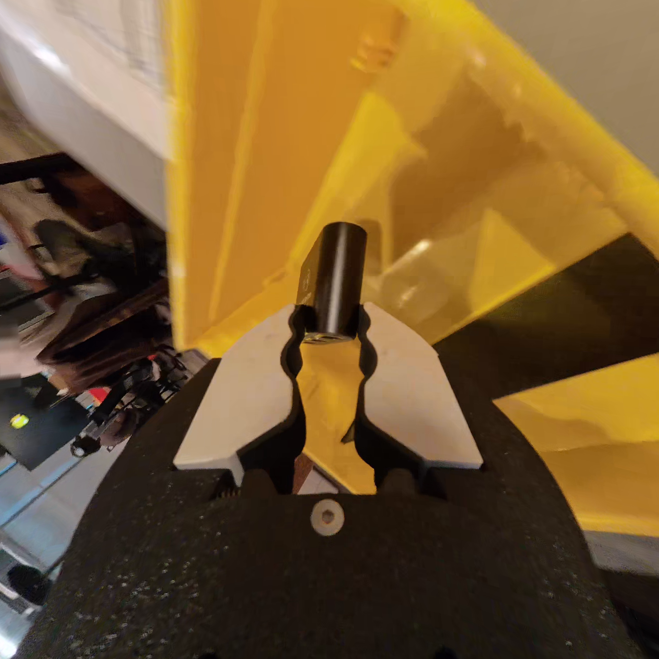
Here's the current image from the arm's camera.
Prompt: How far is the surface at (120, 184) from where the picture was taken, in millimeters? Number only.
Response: 285

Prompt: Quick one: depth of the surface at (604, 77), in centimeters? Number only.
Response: 10.1

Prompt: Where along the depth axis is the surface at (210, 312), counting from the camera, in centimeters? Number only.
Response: 18.7

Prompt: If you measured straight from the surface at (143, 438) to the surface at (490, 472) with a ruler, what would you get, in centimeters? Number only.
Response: 8.1

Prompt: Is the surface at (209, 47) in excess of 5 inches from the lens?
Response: No.

